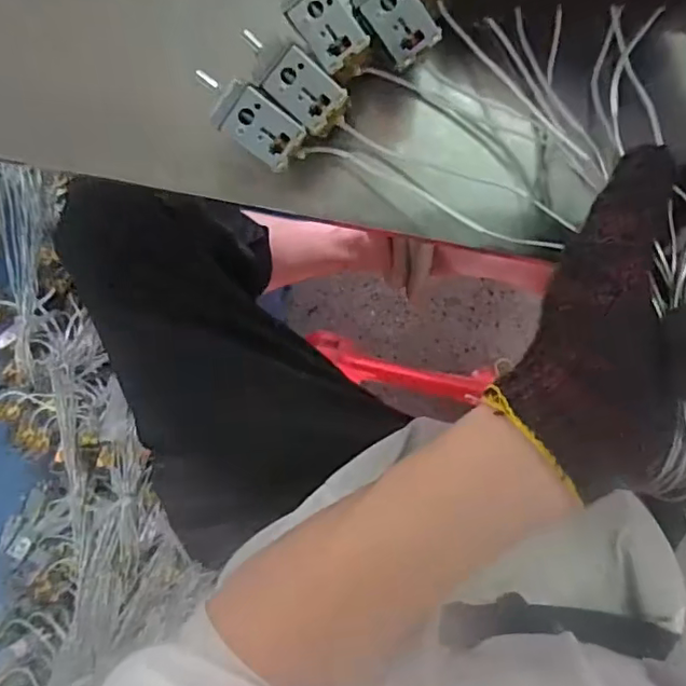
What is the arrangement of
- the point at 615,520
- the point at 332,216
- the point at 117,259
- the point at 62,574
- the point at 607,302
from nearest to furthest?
1. the point at 607,302
2. the point at 332,216
3. the point at 615,520
4. the point at 117,259
5. the point at 62,574

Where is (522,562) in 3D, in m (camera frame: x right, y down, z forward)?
(0.124, 0.151, 0.411)

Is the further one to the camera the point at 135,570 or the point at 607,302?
the point at 135,570

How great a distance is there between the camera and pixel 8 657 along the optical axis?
93.0cm

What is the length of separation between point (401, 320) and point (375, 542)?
85.4 cm

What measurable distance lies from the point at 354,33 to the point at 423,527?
0.714ft

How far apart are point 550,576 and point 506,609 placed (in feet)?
0.151

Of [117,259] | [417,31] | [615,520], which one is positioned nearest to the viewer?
[417,31]

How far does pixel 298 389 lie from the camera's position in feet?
1.761

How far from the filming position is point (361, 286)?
111.6 centimetres

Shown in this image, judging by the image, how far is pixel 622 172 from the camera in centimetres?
25.0

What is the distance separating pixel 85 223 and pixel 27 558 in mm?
631

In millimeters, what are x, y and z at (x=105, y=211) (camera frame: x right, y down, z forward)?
(-195, -108, 499)

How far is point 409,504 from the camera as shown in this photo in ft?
0.894

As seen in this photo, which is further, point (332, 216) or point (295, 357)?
point (295, 357)

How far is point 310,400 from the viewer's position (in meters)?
0.539

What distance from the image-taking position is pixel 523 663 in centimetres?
32.7

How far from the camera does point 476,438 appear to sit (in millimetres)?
257

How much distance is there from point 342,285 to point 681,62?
835 millimetres

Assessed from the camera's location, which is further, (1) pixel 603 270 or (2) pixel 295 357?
(2) pixel 295 357

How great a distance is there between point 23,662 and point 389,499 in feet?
3.026

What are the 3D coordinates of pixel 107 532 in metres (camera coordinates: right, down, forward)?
(-0.297, 0.239, 0.782)

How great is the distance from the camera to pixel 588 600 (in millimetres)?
415
